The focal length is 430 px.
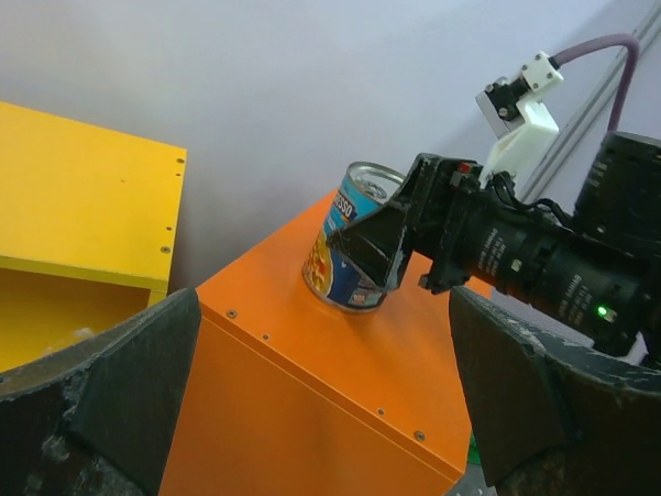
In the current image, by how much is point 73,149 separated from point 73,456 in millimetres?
426

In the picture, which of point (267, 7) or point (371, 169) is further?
point (267, 7)

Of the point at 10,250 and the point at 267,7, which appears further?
the point at 267,7

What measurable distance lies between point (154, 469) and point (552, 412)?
3.78 inches

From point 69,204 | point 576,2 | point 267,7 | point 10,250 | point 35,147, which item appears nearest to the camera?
point 10,250

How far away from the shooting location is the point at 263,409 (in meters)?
0.347

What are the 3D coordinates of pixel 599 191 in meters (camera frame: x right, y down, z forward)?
(0.147, -0.031, 0.233)

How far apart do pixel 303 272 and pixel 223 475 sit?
0.206 meters

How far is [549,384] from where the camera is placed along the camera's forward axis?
0.081 m

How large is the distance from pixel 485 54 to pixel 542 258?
52.1 centimetres

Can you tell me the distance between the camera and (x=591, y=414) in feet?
0.224

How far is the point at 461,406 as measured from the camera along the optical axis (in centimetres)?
34.7

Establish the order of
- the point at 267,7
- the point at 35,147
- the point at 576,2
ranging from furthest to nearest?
the point at 576,2 > the point at 267,7 > the point at 35,147

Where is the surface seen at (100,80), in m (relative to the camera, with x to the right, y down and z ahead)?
(-0.268, -0.195, 0.492)

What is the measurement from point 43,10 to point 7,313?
12.40 inches

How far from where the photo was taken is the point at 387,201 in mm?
299

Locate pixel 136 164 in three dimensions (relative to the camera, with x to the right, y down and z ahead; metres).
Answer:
(-0.202, -0.087, 0.445)

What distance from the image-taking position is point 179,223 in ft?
2.103

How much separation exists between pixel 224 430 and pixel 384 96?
49.9 centimetres

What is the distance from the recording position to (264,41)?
530 mm

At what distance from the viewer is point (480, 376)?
118 millimetres

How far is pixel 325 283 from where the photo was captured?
0.375 m

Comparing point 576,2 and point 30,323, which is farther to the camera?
point 576,2
